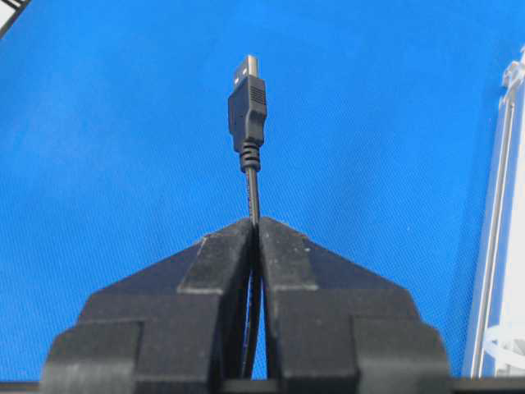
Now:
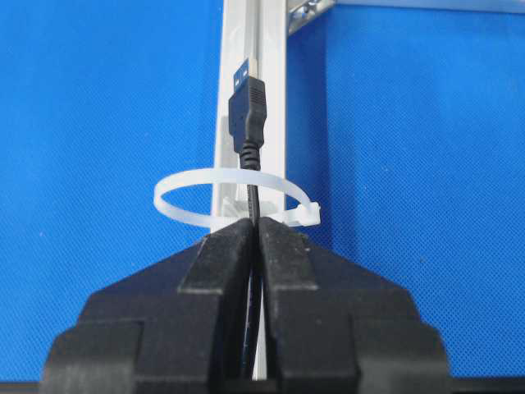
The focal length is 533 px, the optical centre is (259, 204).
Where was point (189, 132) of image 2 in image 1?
[451, 238]
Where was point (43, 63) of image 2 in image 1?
[316, 127]
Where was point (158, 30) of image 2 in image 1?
[429, 123]
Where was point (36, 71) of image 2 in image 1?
[309, 133]
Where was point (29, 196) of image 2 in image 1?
hidden
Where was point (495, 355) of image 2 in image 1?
out of view
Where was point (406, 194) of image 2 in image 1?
out of view
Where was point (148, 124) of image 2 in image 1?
[412, 218]
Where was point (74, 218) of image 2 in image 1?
hidden
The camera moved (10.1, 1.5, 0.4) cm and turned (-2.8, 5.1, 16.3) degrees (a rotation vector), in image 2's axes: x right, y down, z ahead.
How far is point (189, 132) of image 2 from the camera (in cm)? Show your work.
Same point in image 1: (451, 238)
Lens distortion: small
Corrected for the turn = (451, 238) rotated by (2.8, -5.1, -16.3) degrees = (398, 165)
Shift in x = 398 - 189 = 209 px
Pixels from centre = 398 - 259 = 139 px
Depth = (focal length * move right - pixels from centre * move ahead) / shift = (533 * 10.1 - 139 * 0.4) / 209 = (5383.3 - 55.6) / 209 = 5327.7 / 209 = 25.5 cm
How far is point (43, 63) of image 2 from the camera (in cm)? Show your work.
Same point in image 1: (316, 127)
Lens distortion: small
Corrected for the turn = (316, 127) rotated by (2.8, -5.1, -16.3) degrees = (242, 95)
Shift in x = 242 - 43 = 199 px
Pixels from centre = 242 - 259 = -17 px
Depth = (focal length * move right - pixels from centre * move ahead) / shift = (533 * 10.1 - (-17) * 0.4) / 199 = (5383.3 - (-6.8)) / 199 = 5390.1 / 199 = 27.1 cm
